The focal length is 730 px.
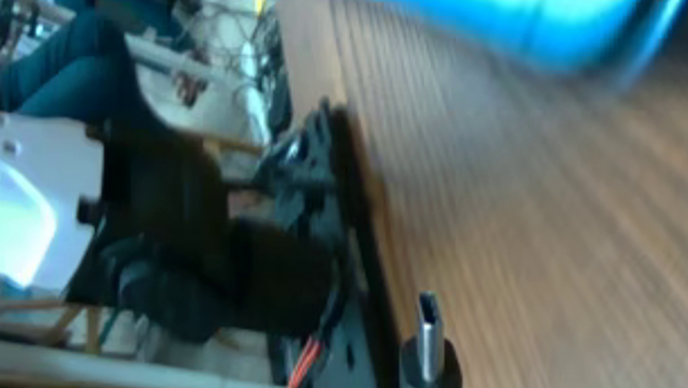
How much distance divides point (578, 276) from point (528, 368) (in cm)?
4.8

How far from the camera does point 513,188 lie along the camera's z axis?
367mm

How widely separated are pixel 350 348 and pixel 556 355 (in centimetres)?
12.4

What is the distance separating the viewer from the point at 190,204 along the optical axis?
1.192ft

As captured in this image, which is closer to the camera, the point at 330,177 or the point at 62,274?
the point at 62,274

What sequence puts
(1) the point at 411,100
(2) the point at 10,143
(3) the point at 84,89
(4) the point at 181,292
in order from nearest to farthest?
(2) the point at 10,143 < (4) the point at 181,292 < (1) the point at 411,100 < (3) the point at 84,89

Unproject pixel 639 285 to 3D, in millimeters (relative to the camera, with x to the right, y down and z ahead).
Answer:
(122, 38, 288)

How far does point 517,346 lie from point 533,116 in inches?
4.69

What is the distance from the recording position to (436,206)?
1.359 ft

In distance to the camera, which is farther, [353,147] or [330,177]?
[353,147]

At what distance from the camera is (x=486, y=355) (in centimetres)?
34.8

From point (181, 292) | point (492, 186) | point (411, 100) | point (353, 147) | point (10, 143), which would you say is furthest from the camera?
point (353, 147)

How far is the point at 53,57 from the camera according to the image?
2073 millimetres

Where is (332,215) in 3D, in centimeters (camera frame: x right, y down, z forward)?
(-0.5, 1.4, 45.1)

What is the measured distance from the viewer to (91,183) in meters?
0.34

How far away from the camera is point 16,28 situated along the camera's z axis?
254.2 cm

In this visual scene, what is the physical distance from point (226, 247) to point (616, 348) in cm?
19.1

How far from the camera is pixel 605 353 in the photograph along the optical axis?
291 millimetres

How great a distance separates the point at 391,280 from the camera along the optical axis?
42.8 centimetres

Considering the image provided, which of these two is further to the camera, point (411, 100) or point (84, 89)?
point (84, 89)

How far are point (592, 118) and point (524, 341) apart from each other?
0.11 meters

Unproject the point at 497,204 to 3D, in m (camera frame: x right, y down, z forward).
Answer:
(0.080, 0.005, 0.373)

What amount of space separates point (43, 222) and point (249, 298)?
10.1 cm
